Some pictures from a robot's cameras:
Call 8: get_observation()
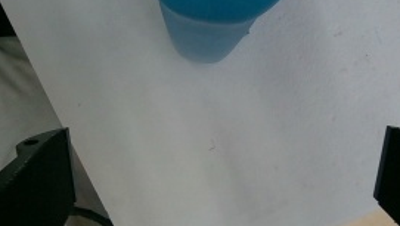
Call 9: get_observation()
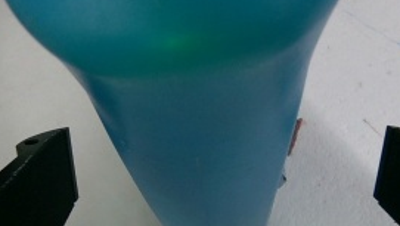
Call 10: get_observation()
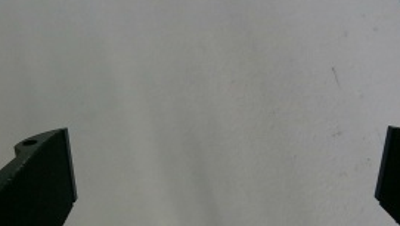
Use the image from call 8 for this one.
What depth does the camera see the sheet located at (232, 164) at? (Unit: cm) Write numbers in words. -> Twenty-five centimetres.
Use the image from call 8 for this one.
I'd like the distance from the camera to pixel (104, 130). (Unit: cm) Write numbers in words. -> Twenty-five centimetres.
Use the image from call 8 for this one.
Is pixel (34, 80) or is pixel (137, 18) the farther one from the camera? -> Pixel (34, 80).
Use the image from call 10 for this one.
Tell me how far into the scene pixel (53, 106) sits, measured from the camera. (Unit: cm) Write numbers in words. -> Twenty-two centimetres.
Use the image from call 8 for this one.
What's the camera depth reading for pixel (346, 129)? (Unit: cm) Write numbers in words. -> Twenty-six centimetres.
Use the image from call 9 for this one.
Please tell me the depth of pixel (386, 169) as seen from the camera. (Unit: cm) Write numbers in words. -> Nine centimetres.
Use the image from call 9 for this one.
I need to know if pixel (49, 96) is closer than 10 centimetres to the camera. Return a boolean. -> False
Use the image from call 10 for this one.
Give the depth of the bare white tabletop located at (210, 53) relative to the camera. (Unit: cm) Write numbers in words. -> Twenty-two centimetres.
